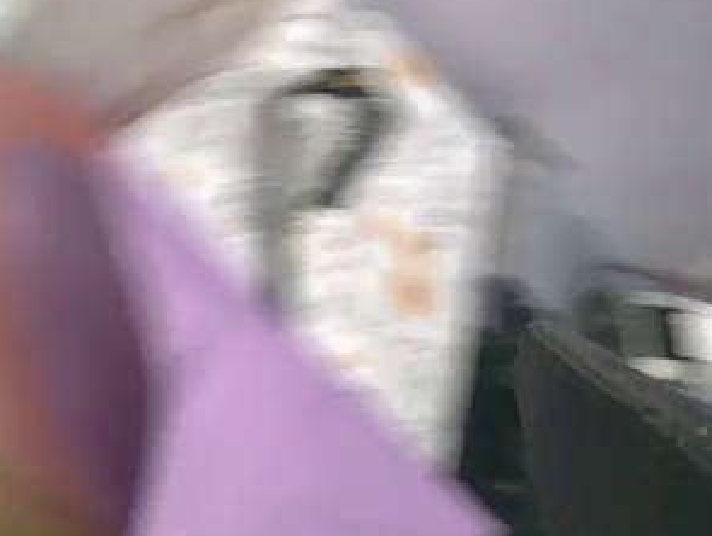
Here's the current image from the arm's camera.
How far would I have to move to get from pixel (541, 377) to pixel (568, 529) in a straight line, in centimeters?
Approximately 2.1 cm.

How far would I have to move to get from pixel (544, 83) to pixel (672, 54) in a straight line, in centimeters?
Approximately 11.1 cm.

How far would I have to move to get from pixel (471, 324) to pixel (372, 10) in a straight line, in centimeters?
Approximately 26.5 cm.

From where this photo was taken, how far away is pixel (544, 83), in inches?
About 35.1 in from the camera.

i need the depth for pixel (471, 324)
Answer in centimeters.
I'd estimate 73.5 cm.

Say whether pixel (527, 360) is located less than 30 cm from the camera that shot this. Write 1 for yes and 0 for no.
1

